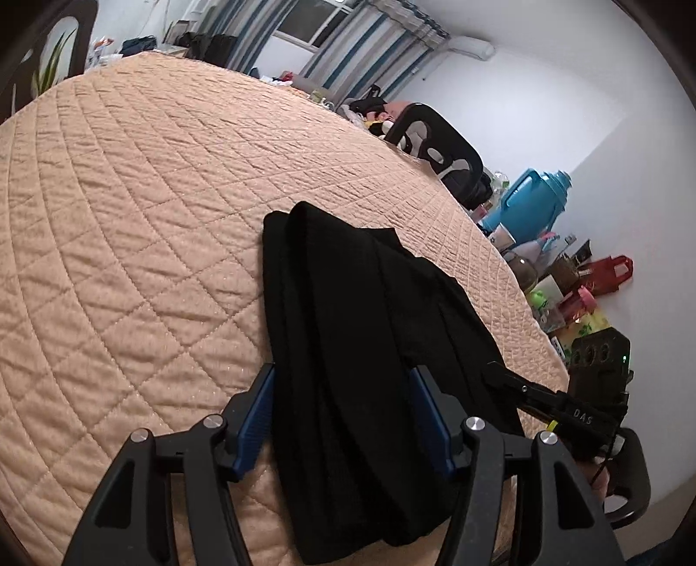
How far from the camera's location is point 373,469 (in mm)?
100

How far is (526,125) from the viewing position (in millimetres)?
1761

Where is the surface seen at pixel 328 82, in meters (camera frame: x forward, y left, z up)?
(3.022, 0.233, 3.243)

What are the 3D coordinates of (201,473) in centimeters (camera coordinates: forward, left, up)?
(5.2, 3.8, -4.6)

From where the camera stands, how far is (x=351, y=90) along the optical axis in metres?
3.167

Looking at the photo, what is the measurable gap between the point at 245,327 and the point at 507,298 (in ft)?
1.671

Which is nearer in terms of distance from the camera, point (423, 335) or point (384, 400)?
point (384, 400)

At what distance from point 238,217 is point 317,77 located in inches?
167.70

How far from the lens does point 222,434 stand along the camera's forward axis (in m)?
0.070

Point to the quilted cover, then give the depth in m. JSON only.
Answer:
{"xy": [131, 227], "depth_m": 0.111}

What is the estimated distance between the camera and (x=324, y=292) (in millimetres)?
142

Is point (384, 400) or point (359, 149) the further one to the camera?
point (359, 149)

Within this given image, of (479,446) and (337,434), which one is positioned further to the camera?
(337,434)

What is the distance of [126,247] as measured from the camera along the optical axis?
0.105 metres

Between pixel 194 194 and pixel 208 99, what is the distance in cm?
23.4

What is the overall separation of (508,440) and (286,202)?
0.707ft

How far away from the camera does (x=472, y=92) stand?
2.240 meters

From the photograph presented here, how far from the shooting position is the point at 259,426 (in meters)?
0.085

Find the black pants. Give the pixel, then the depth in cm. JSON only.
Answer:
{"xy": [357, 331], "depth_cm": 13.9}
